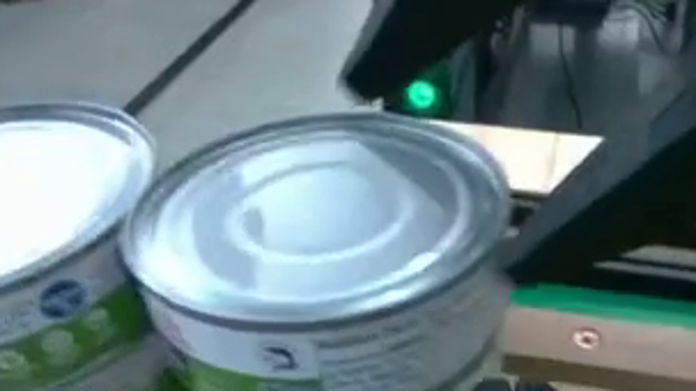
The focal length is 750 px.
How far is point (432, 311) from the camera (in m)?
0.152
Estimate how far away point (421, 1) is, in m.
0.197
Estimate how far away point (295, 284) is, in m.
0.152
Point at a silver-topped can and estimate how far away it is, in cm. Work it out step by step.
Position in the image: (315, 235)
Edge pixels: (160, 330), (508, 213)
Size in pixels = √((508 - 160)² + (330 - 213)²) = 367 px
Physical size ≈ 7.9 cm
Depth = focal length × physical size / size in pixels = 750 × 7.9 / 367 = 16.1 cm
